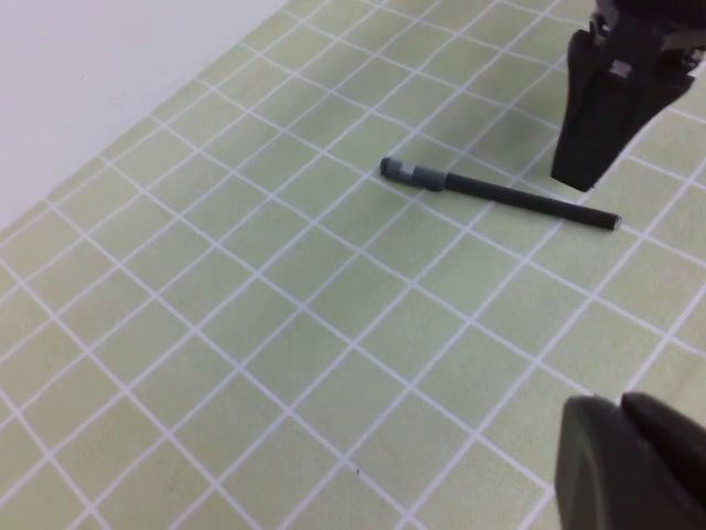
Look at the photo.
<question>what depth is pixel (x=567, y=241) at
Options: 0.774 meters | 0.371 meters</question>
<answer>0.371 meters</answer>
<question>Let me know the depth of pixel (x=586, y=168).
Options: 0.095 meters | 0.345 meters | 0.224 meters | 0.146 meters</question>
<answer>0.345 meters</answer>
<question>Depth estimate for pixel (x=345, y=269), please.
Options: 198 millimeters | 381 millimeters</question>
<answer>381 millimeters</answer>
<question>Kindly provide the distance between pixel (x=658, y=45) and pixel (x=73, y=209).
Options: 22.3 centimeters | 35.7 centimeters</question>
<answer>35.7 centimeters</answer>
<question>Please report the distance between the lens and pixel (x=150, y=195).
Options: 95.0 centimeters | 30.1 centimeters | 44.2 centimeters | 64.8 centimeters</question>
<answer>44.2 centimeters</answer>
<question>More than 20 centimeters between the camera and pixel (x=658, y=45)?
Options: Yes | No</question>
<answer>Yes</answer>
